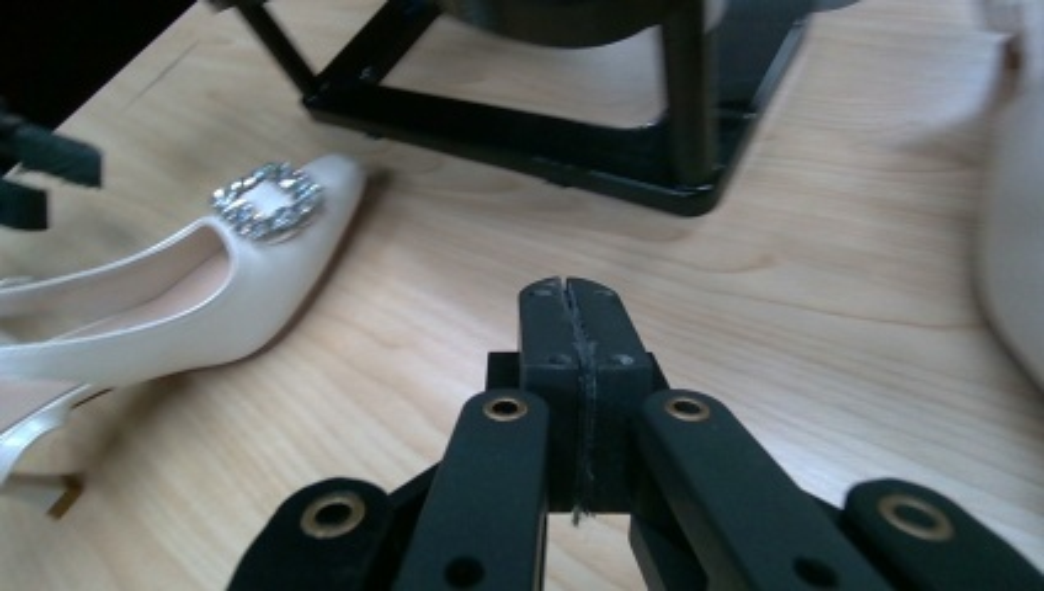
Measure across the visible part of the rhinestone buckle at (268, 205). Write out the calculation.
Real size ≈ 3.8 cm
Edge pixels: (232, 224), (311, 183)
Apparent size = √((311 - 232)² + (224 - 183)²) = 89 px
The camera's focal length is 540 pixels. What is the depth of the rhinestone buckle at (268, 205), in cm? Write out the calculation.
Depth = focal length × real size / apparent size = 540 × 3.8 / 89 = 23.1 cm
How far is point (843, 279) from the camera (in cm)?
18.3
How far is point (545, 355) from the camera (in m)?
0.079
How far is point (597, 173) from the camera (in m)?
0.228
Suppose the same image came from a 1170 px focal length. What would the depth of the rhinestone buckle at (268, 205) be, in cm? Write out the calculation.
Depth = focal length × real size / apparent size = 1170 × 3.8 / 89 = 50.0 cm
